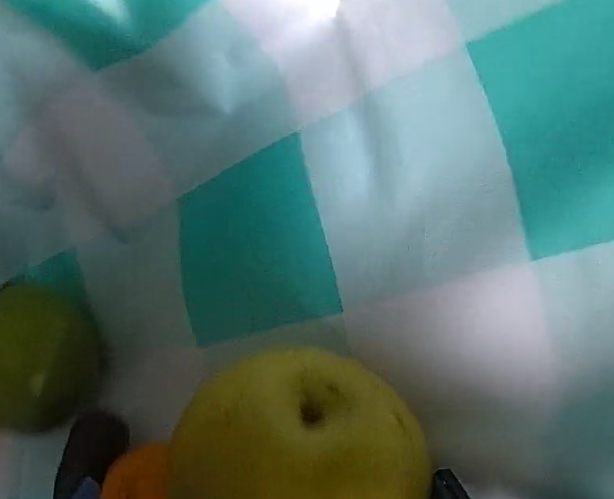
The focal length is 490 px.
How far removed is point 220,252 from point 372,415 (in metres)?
0.080

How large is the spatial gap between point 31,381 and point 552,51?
18.3cm

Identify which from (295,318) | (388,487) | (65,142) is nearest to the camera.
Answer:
(388,487)

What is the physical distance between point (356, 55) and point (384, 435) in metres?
0.096

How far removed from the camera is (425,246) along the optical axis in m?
0.106

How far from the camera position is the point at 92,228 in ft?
0.620

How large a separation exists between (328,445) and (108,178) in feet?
0.434

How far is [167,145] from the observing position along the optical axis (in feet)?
0.538

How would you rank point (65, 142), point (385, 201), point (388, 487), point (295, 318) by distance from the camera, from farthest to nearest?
point (65, 142), point (295, 318), point (385, 201), point (388, 487)

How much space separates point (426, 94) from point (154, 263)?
117mm

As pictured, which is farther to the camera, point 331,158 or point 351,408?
point 331,158

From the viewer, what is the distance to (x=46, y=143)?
0.540 feet

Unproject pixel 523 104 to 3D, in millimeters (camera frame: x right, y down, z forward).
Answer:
(45, -32, 92)

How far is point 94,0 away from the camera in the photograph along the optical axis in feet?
0.416

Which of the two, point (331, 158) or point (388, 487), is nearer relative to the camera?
point (388, 487)

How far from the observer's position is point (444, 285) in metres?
0.105

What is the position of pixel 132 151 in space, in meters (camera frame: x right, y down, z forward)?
(-0.061, -0.037, 0.166)

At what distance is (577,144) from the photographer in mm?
85

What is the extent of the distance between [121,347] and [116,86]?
0.101 metres

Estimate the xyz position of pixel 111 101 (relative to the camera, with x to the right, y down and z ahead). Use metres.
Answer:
(-0.064, -0.053, 0.154)

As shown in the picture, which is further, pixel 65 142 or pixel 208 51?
pixel 65 142

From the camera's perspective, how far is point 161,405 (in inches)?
6.43

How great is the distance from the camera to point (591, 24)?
3.18 inches
